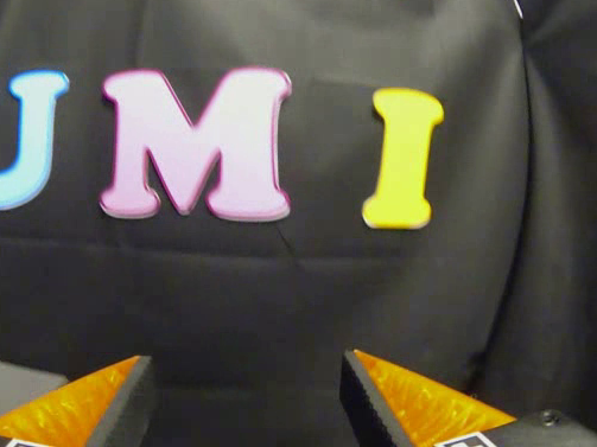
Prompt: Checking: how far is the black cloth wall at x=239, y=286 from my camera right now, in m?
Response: Roughly 0.719 meters.

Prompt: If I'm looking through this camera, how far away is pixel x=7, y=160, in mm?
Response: 596 millimeters from the camera.

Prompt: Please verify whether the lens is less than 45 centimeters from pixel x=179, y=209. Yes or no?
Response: No

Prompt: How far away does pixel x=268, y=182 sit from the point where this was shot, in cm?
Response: 70.2 centimeters from the camera.

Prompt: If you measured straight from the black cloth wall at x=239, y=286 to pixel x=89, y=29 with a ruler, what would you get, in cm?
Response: roughly 65.9 centimeters

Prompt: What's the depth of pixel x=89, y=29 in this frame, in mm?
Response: The depth is 592 millimeters.

